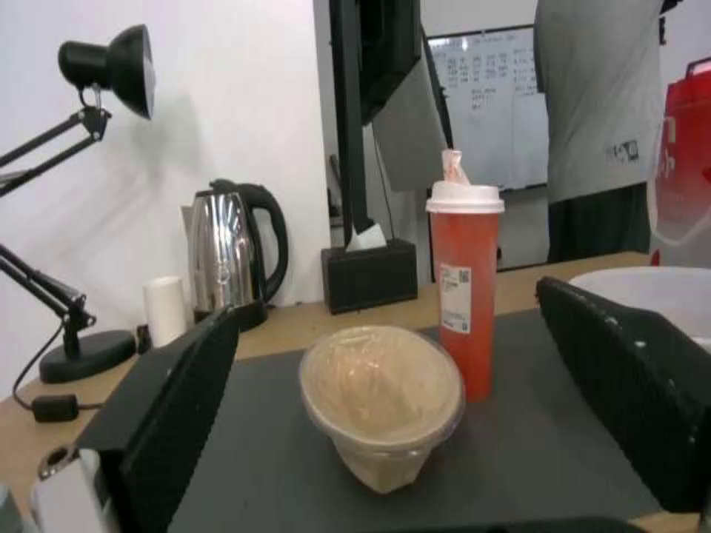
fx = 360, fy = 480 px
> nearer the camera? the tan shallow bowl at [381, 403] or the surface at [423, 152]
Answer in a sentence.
Measured from the camera, the closer of the tan shallow bowl at [381, 403] and the surface at [423, 152] is the tan shallow bowl at [381, 403].
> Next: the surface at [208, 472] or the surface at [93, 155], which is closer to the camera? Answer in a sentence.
The nearer to the camera, of the surface at [208, 472] and the surface at [93, 155], is the surface at [208, 472].
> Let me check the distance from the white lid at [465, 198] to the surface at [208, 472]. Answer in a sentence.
The Euclidean distance from the white lid at [465, 198] to the surface at [208, 472] measures 33.8 cm.
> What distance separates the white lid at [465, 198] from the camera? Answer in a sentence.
The white lid at [465, 198] appears at a camera distance of 38.2 cm.
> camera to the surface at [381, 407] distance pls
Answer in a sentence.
The photo places the surface at [381, 407] at a depth of 38.5 cm.
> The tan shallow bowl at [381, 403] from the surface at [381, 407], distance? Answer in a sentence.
The Euclidean distance from the tan shallow bowl at [381, 403] to the surface at [381, 407] measures 0.8 cm.
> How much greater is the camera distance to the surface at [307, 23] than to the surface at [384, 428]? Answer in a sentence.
Behind the surface at [384, 428], at a greater camera distance, sits the surface at [307, 23], by 45.7 cm.
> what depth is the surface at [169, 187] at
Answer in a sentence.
The surface at [169, 187] has a depth from the camera of 82.0 cm.
